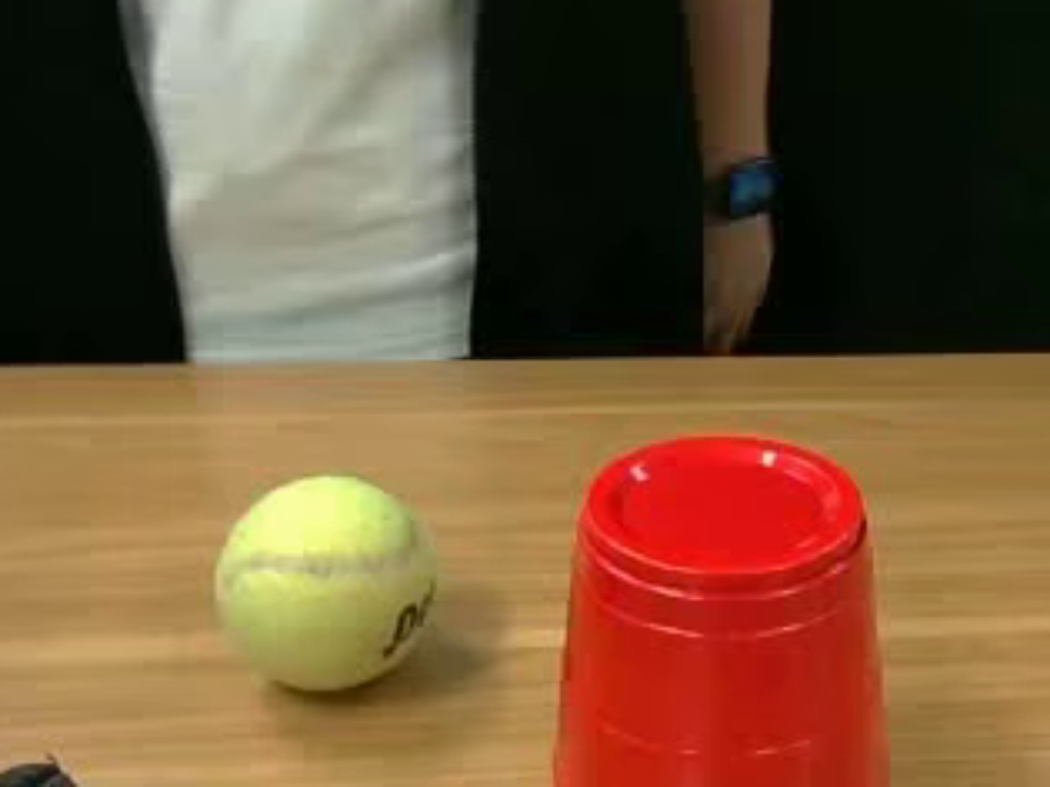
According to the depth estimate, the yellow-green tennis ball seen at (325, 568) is 369 mm from the camera.
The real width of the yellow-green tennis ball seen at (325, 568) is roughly 63 mm.
